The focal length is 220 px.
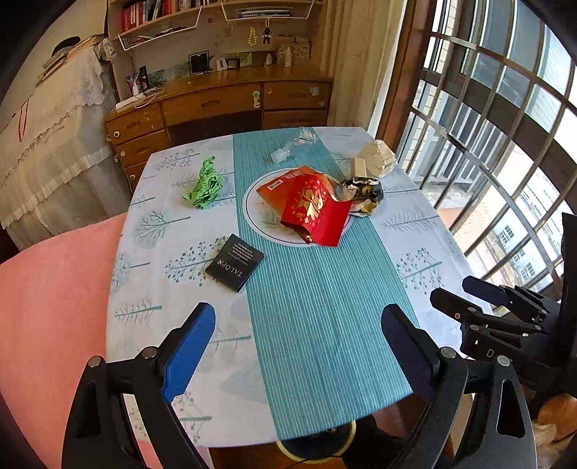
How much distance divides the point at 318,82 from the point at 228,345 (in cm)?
111.0

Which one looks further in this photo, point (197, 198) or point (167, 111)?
point (167, 111)

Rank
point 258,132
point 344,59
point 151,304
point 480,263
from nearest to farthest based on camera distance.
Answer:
point 151,304 → point 258,132 → point 344,59 → point 480,263

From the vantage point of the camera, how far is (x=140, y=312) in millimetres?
263

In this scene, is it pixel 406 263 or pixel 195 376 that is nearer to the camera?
pixel 195 376

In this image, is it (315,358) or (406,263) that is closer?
(315,358)

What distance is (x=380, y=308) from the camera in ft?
0.968

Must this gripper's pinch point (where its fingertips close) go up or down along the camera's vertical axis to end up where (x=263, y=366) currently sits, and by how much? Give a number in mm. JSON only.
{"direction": "down", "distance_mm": 111}

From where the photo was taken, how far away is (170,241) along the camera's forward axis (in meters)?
0.338

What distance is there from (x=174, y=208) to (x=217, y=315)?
0.241m

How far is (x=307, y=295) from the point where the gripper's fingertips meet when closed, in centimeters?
17.5

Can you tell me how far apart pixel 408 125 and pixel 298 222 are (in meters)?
0.867

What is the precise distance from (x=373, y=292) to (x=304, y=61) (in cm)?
138.9

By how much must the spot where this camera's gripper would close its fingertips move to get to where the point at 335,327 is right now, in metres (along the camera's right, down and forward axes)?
(0.049, 0.070, 0.148)

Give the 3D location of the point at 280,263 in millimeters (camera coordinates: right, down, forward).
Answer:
(-28, 23, 329)

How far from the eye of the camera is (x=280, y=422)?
0.203m

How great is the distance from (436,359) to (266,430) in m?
0.235

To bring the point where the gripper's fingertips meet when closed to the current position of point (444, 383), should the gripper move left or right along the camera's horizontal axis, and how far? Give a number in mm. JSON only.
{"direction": "right", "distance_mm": 51}

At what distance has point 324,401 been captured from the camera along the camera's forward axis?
0.725 feet

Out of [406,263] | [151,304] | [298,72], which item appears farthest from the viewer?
[298,72]

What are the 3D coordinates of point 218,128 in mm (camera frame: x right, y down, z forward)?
(-403, -598, 953)

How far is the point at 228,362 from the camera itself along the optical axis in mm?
242

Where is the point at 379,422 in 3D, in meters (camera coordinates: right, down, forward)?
(0.336, 0.729, 0.666)

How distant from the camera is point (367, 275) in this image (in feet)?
1.066

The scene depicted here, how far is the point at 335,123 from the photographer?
963 millimetres

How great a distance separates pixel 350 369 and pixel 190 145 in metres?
0.634

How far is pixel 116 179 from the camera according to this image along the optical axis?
0.949 metres
